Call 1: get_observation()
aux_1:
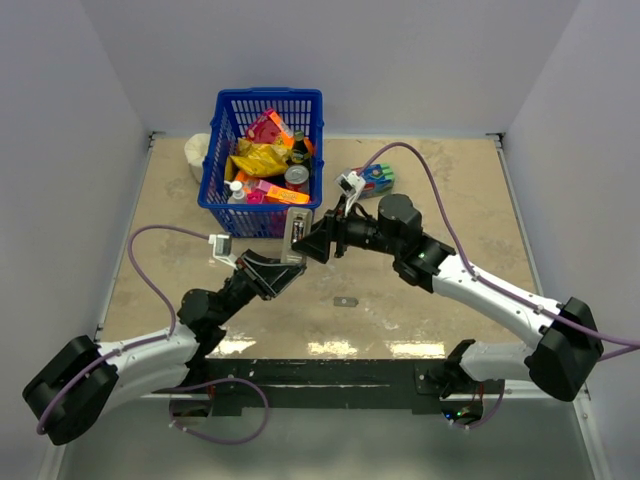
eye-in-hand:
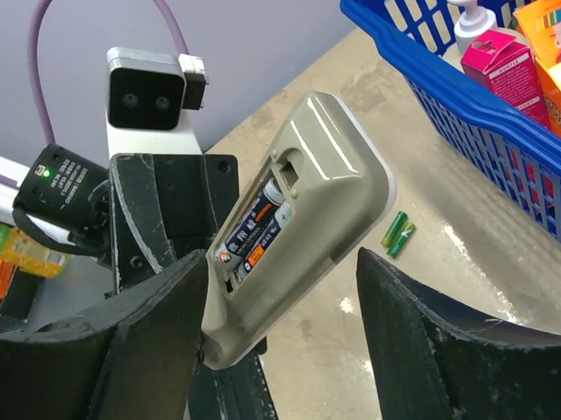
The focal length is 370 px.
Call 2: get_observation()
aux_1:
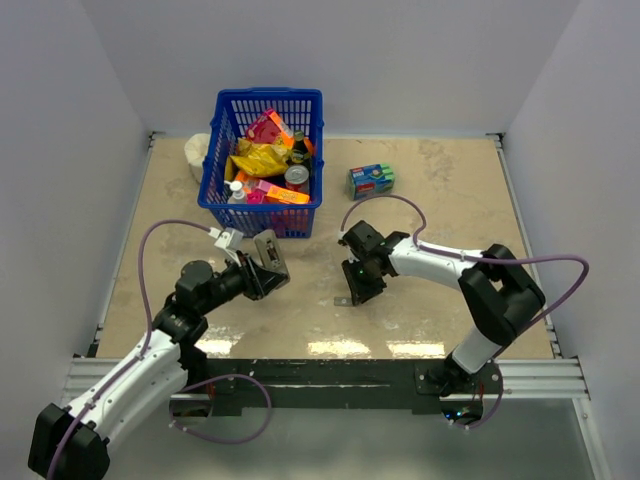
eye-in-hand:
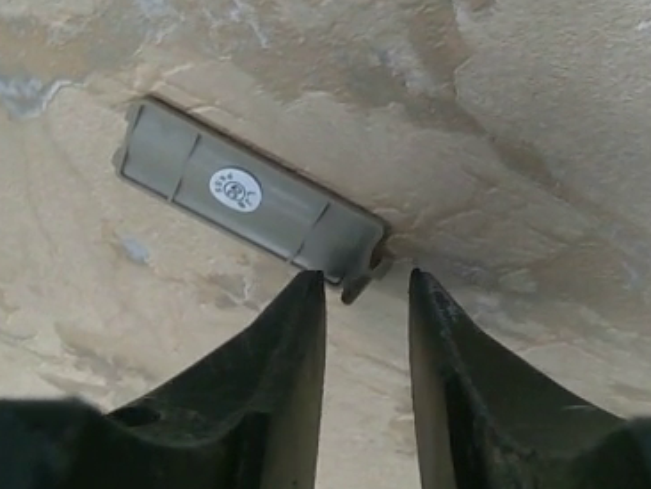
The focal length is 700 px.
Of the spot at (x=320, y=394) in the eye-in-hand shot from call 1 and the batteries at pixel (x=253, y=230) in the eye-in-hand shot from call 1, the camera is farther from the spot at (x=320, y=394) in the eye-in-hand shot from call 1.
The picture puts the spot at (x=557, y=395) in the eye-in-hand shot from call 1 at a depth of 0.04 m.
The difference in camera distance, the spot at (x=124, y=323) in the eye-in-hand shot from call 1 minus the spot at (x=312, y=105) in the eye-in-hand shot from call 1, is -0.03 m.
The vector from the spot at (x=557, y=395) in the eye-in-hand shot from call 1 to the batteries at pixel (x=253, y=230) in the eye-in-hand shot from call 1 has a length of 0.10 m.
